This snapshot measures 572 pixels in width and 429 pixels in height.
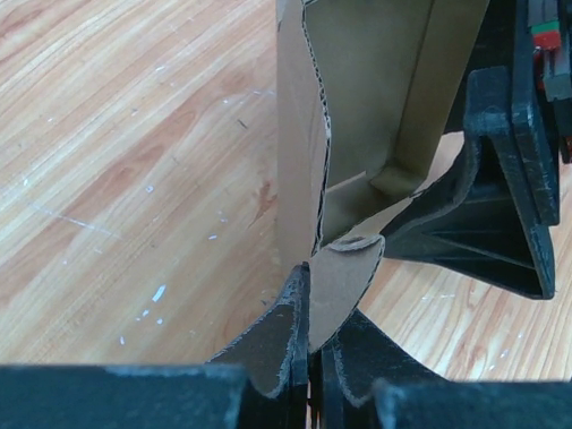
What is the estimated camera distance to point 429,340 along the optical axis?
261 millimetres

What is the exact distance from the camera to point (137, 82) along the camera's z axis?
0.906ft

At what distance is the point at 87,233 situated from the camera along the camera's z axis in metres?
0.240

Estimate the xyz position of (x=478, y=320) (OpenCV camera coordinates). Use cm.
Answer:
(11.0, 6.1, 27.1)

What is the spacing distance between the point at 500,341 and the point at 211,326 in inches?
6.38

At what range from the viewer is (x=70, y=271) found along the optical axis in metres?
0.232

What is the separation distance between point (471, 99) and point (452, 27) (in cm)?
7.3

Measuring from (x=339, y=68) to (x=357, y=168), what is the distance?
0.247ft

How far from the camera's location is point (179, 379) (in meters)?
0.034

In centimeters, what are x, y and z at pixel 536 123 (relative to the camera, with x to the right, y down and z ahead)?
(6.4, -2.3, 12.1)

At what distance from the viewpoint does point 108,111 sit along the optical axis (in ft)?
0.871

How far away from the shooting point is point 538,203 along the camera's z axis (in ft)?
0.459

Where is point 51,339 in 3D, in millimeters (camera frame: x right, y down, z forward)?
(-102, 54, 220)

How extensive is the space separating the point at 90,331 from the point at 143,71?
143 mm

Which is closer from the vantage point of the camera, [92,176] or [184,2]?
[92,176]

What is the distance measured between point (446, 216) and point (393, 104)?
0.070 meters

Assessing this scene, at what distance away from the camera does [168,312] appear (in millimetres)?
235

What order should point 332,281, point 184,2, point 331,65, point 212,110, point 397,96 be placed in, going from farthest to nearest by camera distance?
point 184,2
point 212,110
point 397,96
point 331,65
point 332,281

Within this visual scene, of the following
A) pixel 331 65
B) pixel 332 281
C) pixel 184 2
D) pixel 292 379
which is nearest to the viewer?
pixel 292 379

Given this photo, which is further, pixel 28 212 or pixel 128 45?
pixel 128 45

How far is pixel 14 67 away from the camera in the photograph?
0.262 metres

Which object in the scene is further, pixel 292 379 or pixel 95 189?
pixel 95 189
